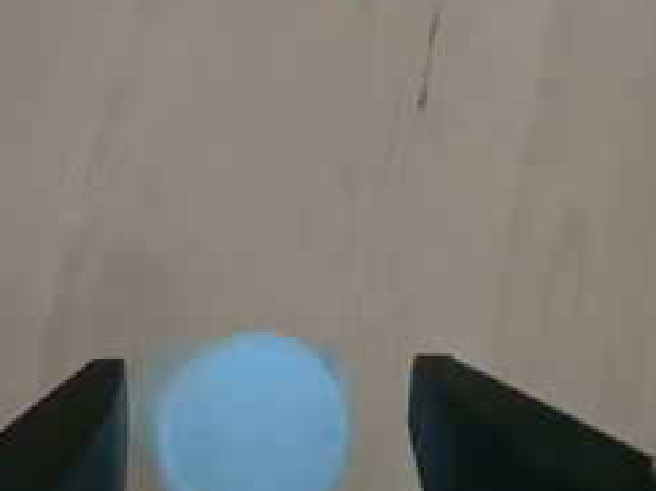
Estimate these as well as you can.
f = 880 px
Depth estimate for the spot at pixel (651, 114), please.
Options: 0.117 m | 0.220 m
0.220 m
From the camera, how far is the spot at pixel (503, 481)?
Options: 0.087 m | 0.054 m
0.087 m
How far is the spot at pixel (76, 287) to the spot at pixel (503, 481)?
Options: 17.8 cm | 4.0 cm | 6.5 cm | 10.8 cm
10.8 cm
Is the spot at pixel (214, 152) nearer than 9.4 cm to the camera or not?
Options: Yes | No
No
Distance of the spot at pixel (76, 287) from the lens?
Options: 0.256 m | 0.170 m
0.170 m
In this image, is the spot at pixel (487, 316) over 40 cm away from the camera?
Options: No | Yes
No
